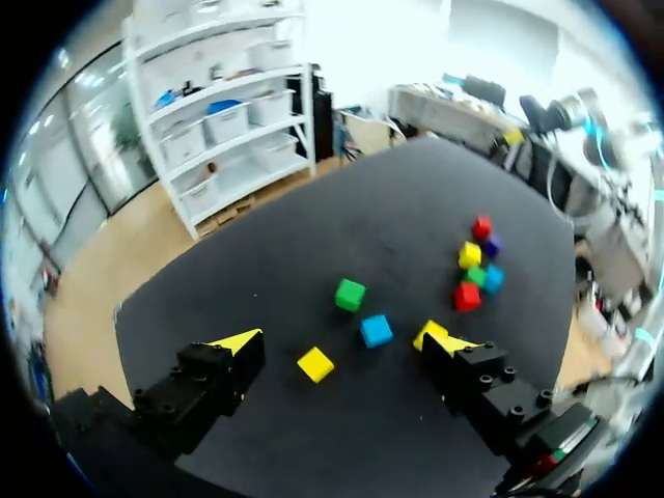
### To grasp the green cube at [349, 295], what opening width is needed?
A. 1.3 inches
B. 0.4 inches
C. 0.2 inches
D. 0.7 inches
A. 1.3 inches

### The yellow cube at [316, 365] is how far from the camera?
A. 13.2 inches
B. 19.6 inches
C. 8.8 inches
D. 29.3 inches
C. 8.8 inches

